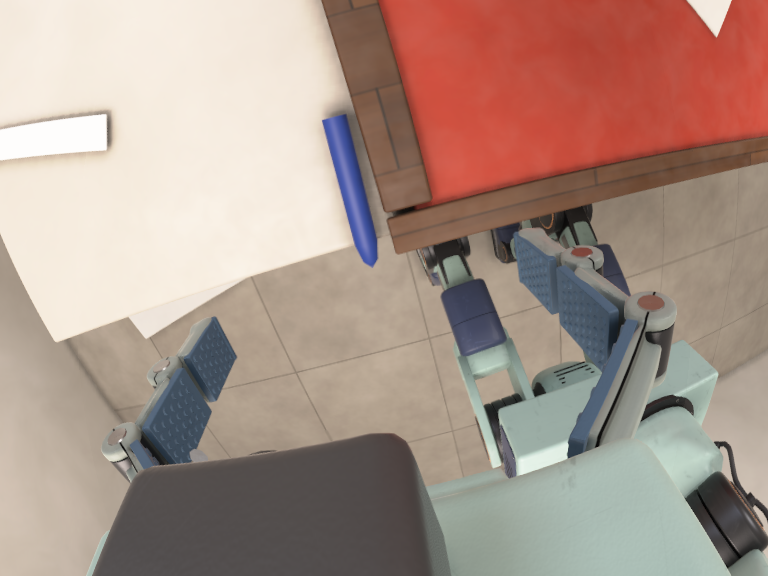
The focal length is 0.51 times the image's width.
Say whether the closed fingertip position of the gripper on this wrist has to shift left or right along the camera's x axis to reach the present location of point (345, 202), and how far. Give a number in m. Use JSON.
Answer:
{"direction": "left", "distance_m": 0.029}

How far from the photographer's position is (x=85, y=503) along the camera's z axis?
106.7 cm

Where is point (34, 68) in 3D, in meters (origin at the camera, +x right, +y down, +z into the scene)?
(-0.415, -0.260, 0.280)

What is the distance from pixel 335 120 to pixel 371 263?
0.486 feet

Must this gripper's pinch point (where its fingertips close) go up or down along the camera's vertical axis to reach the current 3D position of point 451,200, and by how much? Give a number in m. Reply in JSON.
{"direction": "up", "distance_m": 0.093}

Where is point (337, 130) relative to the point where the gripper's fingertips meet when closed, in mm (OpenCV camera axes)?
(-34, -148, 164)

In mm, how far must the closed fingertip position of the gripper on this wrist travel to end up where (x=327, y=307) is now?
1128

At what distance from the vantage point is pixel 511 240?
109.0 centimetres

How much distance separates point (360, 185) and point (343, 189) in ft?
0.054

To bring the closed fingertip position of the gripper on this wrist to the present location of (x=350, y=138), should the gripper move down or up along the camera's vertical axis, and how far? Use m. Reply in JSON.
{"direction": "up", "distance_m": 0.144}

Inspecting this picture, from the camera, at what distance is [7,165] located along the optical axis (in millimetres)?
323

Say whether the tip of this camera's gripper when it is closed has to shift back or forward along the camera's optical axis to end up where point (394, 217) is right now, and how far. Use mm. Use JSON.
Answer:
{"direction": "forward", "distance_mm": 209}

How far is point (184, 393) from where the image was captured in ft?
0.427

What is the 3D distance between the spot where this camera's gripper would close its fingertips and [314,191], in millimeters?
242

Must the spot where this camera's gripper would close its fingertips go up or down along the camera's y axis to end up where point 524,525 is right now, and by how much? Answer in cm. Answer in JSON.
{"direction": "down", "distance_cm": 2.4}

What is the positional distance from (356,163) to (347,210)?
1.85 inches

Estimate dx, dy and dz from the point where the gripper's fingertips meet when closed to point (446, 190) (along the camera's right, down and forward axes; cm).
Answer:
(7.0, -10.2, 20.7)

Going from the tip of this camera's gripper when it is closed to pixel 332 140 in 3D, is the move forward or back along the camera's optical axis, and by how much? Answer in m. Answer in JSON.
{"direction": "forward", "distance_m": 0.170}

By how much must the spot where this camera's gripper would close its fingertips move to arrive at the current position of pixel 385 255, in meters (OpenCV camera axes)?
(0.013, -0.106, 1.047)

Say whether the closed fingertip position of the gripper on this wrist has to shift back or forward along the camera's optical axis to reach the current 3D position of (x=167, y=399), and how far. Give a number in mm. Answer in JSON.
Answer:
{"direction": "back", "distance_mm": 53}
